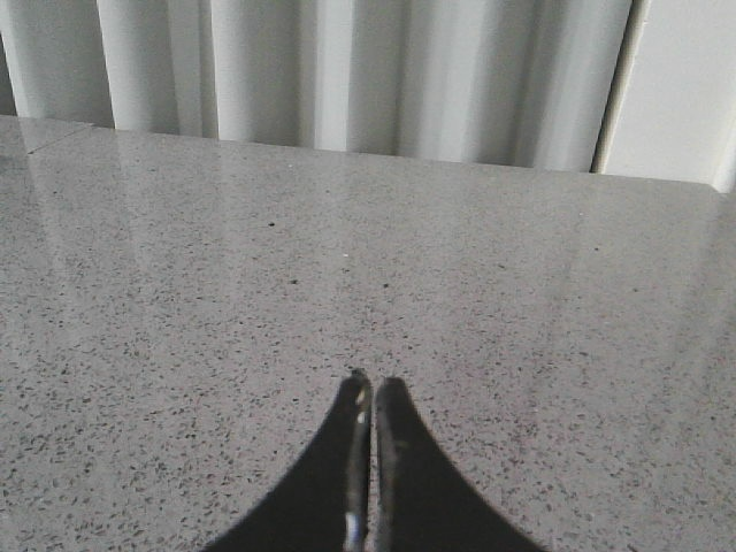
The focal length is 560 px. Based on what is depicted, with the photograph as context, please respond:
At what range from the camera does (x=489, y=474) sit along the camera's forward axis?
23.6 centimetres

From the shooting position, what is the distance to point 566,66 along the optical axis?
0.570 meters

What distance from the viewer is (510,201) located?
20.46 inches

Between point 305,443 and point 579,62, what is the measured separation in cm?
48.5

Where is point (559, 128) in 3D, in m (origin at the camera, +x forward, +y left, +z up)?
(0.598, -0.198, 0.143)

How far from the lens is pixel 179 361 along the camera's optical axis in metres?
0.287

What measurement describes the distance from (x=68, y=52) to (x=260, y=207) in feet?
1.158

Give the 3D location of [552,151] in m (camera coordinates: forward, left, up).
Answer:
(0.610, -0.195, 0.122)

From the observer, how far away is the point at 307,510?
7.1cm

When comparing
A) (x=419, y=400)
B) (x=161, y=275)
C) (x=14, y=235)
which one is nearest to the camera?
(x=419, y=400)

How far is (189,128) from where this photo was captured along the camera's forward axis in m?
0.664

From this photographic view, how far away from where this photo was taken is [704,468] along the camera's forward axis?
0.805 feet

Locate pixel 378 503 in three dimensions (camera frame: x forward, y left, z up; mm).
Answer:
(98, -1, -41)

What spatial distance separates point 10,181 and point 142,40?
0.739 ft

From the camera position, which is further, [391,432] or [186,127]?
[186,127]

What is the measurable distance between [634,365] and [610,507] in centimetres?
10.5

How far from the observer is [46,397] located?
259mm

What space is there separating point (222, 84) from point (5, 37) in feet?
0.810

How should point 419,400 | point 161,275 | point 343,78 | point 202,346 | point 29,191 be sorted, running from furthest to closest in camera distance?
point 343,78
point 29,191
point 161,275
point 202,346
point 419,400

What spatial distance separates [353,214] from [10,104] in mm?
481

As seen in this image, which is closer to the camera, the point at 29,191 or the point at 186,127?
the point at 29,191

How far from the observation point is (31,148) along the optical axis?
0.561 m
